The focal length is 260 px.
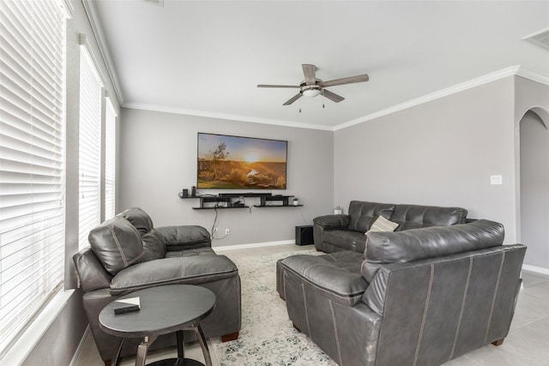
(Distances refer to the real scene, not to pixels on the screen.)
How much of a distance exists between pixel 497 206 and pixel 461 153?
0.80 metres

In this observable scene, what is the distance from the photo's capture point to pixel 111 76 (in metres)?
3.15

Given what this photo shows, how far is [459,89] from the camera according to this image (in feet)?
11.7

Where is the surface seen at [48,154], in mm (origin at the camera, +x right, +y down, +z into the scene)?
(-1202, -151, 1384)

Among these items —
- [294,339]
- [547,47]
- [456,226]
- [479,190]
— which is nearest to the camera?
[456,226]

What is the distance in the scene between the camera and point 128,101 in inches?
167

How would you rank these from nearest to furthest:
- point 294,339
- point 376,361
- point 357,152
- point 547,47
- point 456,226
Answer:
1. point 376,361
2. point 456,226
3. point 294,339
4. point 547,47
5. point 357,152

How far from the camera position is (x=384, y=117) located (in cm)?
474

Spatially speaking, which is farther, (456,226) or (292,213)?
(292,213)

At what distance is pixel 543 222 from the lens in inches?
145

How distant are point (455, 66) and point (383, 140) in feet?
6.10

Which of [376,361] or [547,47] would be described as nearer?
[376,361]

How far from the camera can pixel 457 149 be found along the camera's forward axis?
361 cm

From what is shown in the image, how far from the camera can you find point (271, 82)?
3.49 metres

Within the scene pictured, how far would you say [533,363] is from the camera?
5.82 feet

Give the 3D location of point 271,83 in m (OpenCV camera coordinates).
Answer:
(-0.04, -1.35, 3.52)

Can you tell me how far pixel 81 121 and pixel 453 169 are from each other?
436 centimetres

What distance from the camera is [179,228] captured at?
10.8 ft

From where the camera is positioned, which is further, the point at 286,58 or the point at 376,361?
the point at 286,58

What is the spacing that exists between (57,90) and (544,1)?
3420 millimetres

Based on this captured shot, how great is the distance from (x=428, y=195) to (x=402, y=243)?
10.2 feet

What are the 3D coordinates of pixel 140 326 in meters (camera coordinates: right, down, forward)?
(-0.61, 0.65, 1.18)

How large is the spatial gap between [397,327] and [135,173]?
4.29 metres
